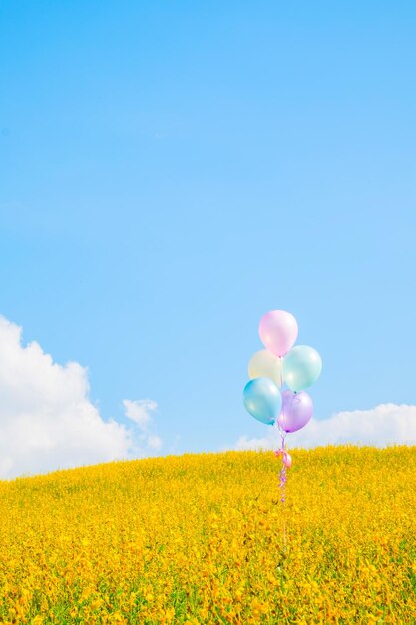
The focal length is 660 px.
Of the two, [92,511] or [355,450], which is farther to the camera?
[355,450]

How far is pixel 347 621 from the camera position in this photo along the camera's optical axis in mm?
4586

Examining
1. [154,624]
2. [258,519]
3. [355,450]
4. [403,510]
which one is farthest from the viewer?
[355,450]

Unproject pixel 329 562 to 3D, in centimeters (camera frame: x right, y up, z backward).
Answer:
(126, -259, -681)

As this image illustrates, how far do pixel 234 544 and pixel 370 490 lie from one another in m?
7.43

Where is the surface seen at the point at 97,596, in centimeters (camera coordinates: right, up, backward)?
(-86, -219, -507)

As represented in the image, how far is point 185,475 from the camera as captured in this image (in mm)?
15930

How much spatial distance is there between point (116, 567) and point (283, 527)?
6.85 feet

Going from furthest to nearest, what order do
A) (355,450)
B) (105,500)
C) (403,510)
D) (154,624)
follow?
(355,450) → (105,500) → (403,510) → (154,624)

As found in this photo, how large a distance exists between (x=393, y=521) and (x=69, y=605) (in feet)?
14.4

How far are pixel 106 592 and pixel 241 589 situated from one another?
1.96 metres

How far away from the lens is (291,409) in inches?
336

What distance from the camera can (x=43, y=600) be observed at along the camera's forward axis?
5598mm

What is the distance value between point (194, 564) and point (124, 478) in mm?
10747

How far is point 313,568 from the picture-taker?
547 cm

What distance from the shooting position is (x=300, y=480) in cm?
1369

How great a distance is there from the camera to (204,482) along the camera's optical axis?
14.9m

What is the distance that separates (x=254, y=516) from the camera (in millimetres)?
5723

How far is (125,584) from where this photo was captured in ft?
18.4

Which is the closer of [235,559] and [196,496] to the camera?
[235,559]

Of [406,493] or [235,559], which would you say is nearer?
[235,559]

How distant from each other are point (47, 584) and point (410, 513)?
530cm

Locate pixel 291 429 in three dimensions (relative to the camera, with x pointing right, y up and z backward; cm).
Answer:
(110, -154, -861)
